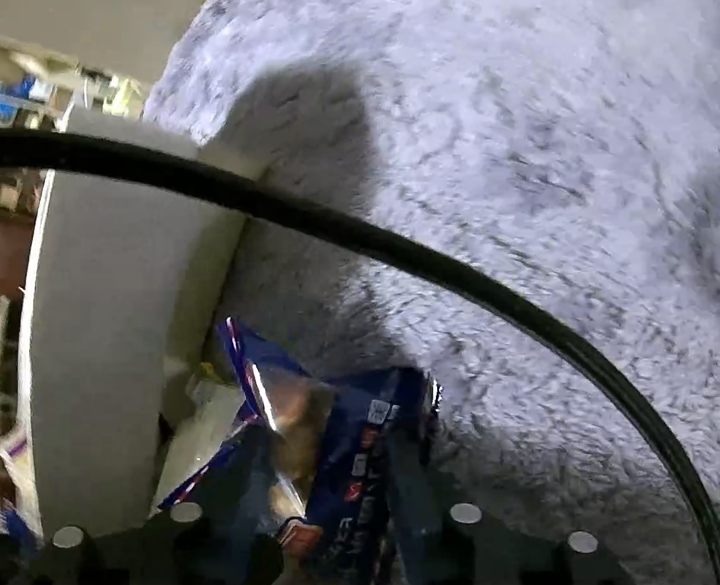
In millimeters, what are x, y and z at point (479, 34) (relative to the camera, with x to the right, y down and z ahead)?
(42, -88, 111)

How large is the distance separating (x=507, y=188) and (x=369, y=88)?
7.4 centimetres

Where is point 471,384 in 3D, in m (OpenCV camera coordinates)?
(0.029, 0.023, 0.099)

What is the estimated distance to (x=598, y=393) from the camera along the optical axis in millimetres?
78

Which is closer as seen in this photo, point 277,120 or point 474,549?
point 474,549

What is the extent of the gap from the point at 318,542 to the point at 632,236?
4.56 inches

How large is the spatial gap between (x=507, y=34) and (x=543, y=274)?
8.1cm

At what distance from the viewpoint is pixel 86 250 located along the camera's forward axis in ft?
0.387

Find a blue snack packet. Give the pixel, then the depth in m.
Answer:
(351, 434), 0.106 m

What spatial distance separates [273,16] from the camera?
0.651 feet

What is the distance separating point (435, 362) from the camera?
0.350ft

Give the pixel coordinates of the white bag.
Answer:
(202, 426)

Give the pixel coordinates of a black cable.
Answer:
(383, 240)

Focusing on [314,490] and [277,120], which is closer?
[314,490]

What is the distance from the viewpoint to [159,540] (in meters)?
0.057

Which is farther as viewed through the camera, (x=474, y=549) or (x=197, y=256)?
(x=197, y=256)

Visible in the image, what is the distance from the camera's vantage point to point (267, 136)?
0.599 ft

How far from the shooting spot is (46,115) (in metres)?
1.400

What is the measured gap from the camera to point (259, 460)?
9.0cm

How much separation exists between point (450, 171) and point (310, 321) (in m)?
0.070
